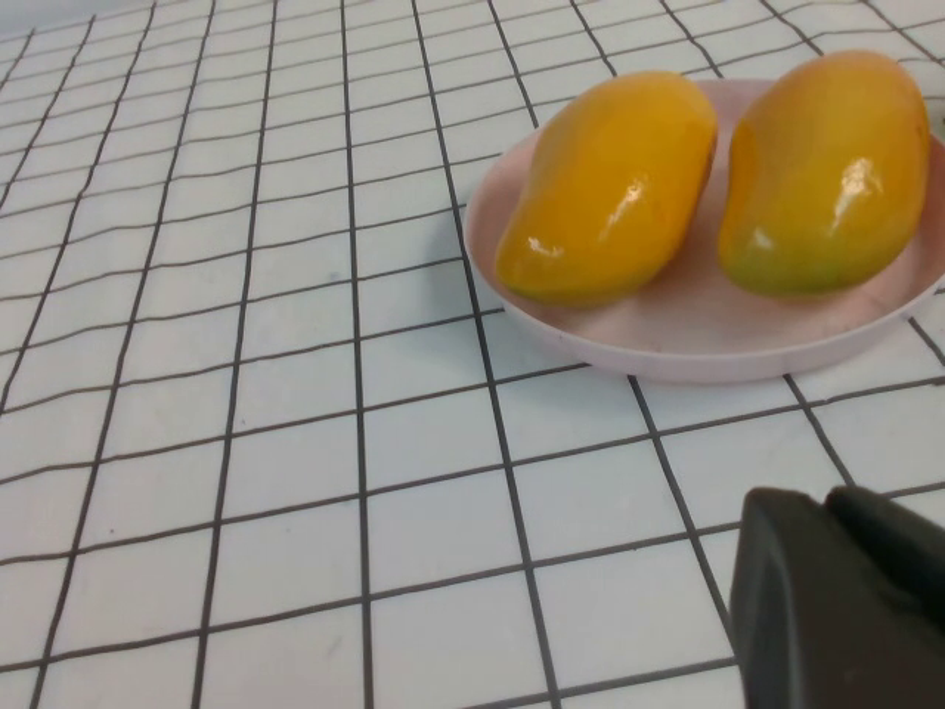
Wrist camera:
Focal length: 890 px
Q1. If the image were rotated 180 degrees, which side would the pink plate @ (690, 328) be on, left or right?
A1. Left

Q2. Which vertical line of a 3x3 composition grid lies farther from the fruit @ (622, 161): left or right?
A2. Left

